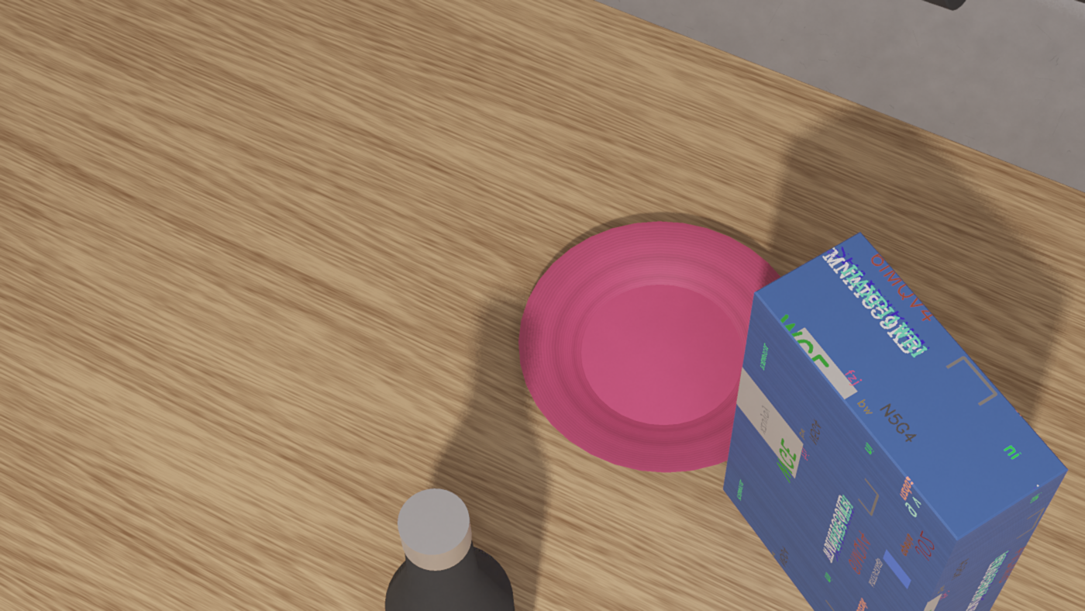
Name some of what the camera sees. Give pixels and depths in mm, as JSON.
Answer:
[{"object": "box", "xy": [879, 446], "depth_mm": 745}]

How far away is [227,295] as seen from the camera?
1.046 metres

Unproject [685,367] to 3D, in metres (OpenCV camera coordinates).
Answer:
(0.084, 0.037, 1.008)

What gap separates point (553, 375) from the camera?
39.28 inches

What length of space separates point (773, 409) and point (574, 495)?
17.4cm

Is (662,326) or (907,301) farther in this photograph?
(662,326)

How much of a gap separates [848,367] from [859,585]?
14.3 centimetres

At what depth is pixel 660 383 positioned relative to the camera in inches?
39.49

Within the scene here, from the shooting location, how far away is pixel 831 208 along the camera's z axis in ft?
3.504

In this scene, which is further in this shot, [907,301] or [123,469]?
[123,469]

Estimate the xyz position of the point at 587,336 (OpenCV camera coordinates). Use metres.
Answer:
(0.027, 0.018, 1.020)

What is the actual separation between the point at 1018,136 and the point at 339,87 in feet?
3.238

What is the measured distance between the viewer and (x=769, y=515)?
0.920 metres

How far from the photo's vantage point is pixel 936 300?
103.2 cm

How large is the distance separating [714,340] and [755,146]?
0.487 ft

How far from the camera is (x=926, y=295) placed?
1034 millimetres

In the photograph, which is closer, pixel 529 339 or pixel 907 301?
pixel 907 301

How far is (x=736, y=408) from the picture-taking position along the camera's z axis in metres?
0.884
